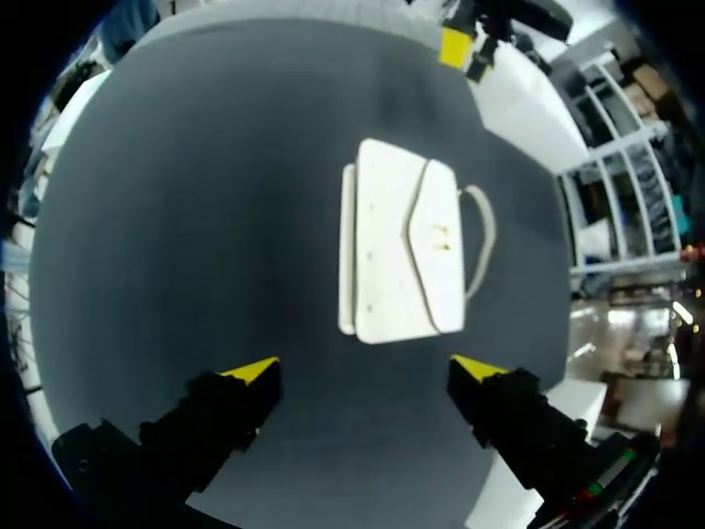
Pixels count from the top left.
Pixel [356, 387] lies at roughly 24.7 centimeters from the camera.
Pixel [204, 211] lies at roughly 21.2 centimeters from the camera.
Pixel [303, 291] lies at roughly 24.1 centimeters from the camera.
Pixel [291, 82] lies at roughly 25.7 centimeters from the camera.
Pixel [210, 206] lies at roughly 21.5 centimeters from the camera.
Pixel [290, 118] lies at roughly 25.2 centimeters from the camera.
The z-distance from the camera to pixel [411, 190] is 22.4 centimeters.
